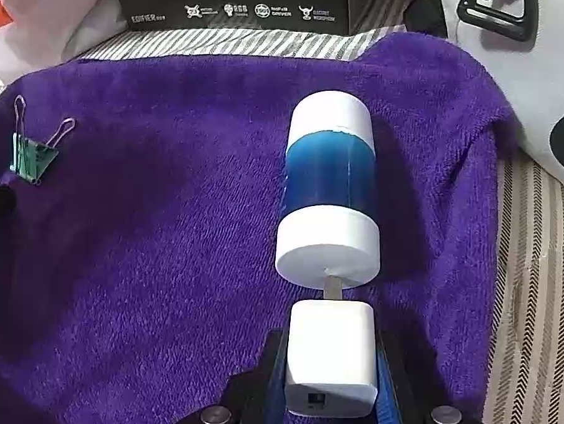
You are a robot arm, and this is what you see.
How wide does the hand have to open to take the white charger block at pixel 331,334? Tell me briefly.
Close to 1.0 inches.
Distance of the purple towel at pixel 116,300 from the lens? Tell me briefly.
5.8 inches, roughly.
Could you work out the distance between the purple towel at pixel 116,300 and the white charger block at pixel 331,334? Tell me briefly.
Somewhere around 3.9 inches.
